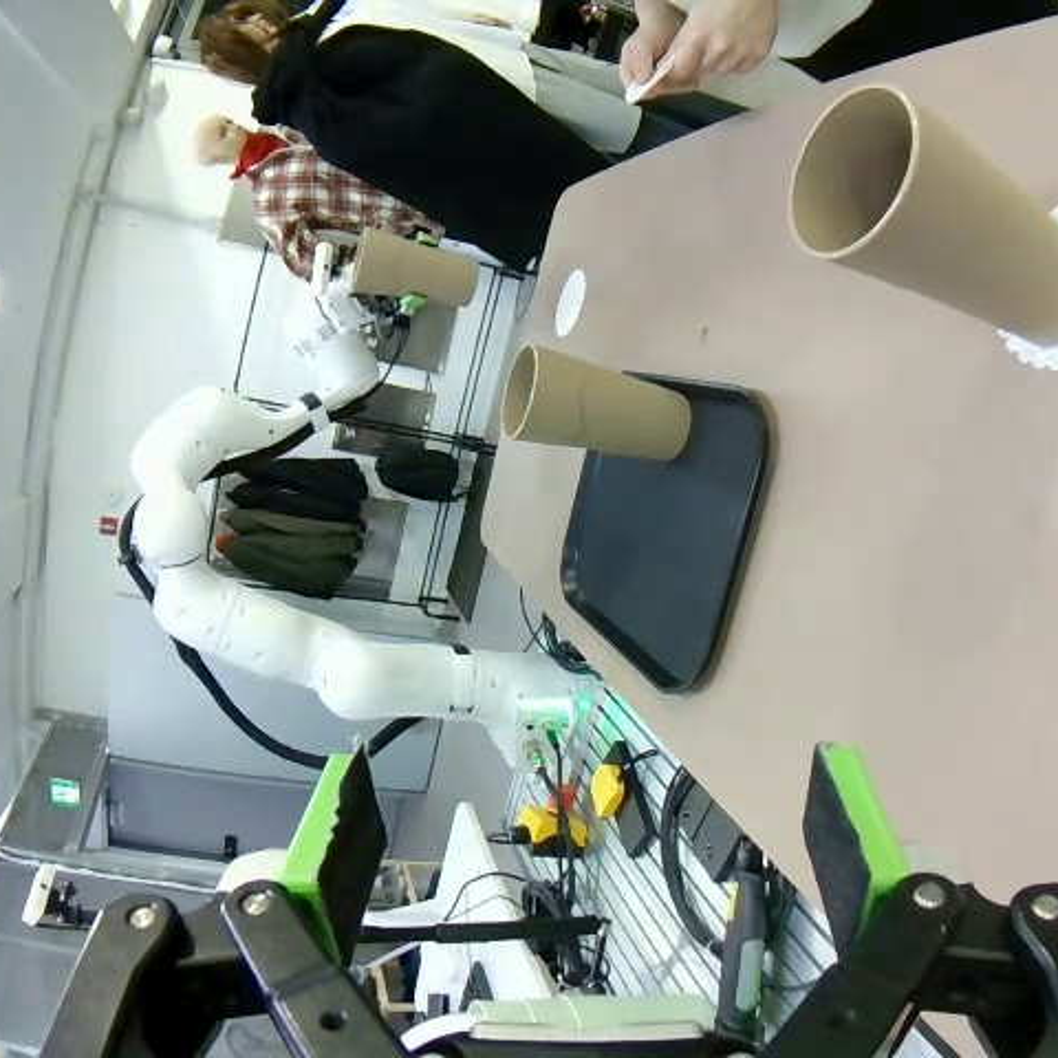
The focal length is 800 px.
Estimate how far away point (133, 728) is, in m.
4.012
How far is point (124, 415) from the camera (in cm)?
392.6
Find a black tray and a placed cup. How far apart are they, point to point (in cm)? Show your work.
Black tray: pixel (660, 530), depth: about 74.5 cm
Placed cup: pixel (571, 402), depth: about 66.0 cm
Gap in the image plane: about 13.3 cm
Depth gap = 74.5 - 66.0 = 8.5 cm
Distance = sqrt(gap in the image plane^2 + depth gap^2) = sqrt(13.3^2 + 8.5^2) = 15.8 cm
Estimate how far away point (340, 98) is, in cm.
172.0
